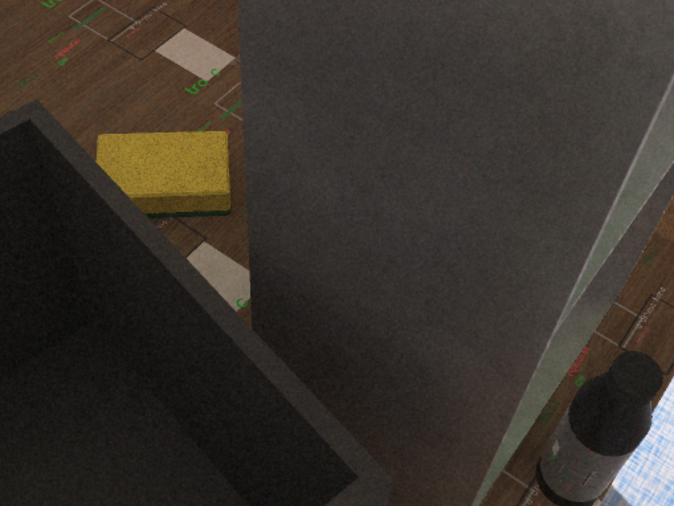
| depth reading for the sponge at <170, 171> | 76.2 centimeters |
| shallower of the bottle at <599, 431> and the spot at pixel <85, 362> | the bottle at <599, 431> |
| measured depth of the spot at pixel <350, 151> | 39.3 centimeters |
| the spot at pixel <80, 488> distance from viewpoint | 63.3 centimeters |
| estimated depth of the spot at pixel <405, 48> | 33.2 centimeters |
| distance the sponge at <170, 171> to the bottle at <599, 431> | 39.8 centimeters |
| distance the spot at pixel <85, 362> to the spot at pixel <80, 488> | 9.7 centimeters |
